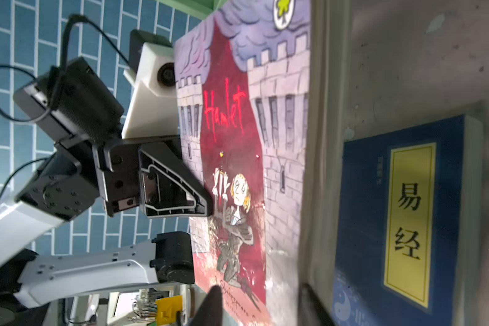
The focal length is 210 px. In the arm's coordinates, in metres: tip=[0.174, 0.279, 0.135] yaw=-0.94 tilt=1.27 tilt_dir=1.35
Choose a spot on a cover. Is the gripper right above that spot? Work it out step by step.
Cover: pixel (243, 57)
Where the gripper would land: (284, 292)
Gap right in the picture ≈ 0.026 m (measured parallel to the ground, though from here the point appears left of the landing spot)
Gap up in the picture ≈ 0.098 m
Picture right, in the arm's axes = (cos(yaw), sin(yaw)) = (cos(-0.94), sin(-0.94)) = (0.590, -0.808)
Picture up, in the arm's axes = (-sin(yaw), cos(yaw)) = (0.808, 0.590)
Move = gap right × picture right + gap up × picture up = 0.026 × (0.590, -0.808) + 0.098 × (0.808, 0.590) = (0.095, 0.037) m
New position = tip + move = (0.174, 0.279) + (0.095, 0.037) = (0.269, 0.316) m
Length of the move = √(0.095² + 0.037²) = 0.102 m
Lined up (within 0.02 m)? 0.102 ≥ 0.02, so no
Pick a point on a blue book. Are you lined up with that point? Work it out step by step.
Blue book: pixel (409, 229)
Where the gripper would land: (284, 292)
Gap right in the picture ≈ 0.011 m
Gap up in the picture ≈ 0.030 m
Picture right, in the arm's axes = (cos(yaw), sin(yaw)) = (cos(-0.94), sin(-0.94)) = (0.590, -0.808)
Picture up, in the arm's axes = (-sin(yaw), cos(yaw)) = (0.808, 0.590)
Move = gap right × picture right + gap up × picture up = 0.011 × (0.590, -0.808) + 0.030 × (0.808, 0.590) = (0.031, 0.009) m
New position = tip + move = (0.174, 0.279) + (0.031, 0.009) = (0.205, 0.288) m
Length of the move = √(0.031² + 0.009²) = 0.032 m
Lined up (within 0.02 m)? 0.032 ≥ 0.02, so no
